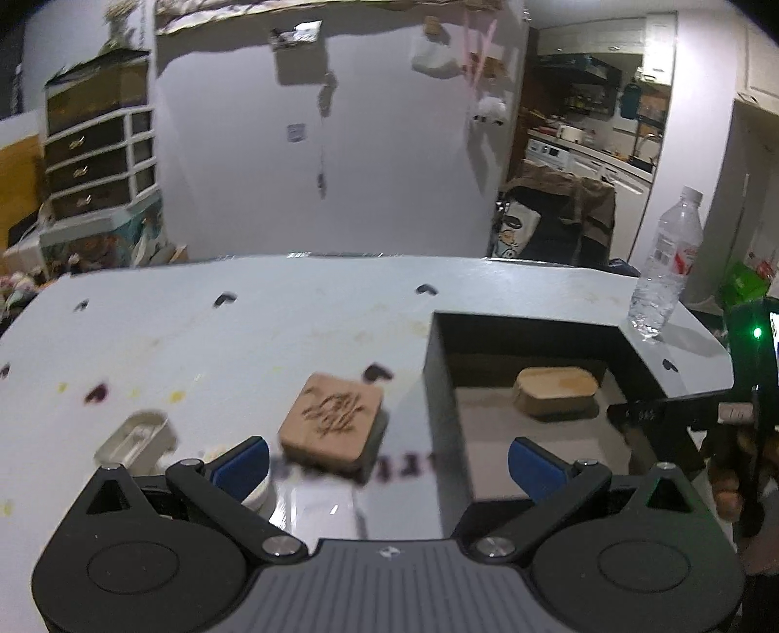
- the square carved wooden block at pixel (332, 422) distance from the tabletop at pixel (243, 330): 17 centimeters
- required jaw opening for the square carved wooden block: 7 centimeters
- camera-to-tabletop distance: 36 centimeters
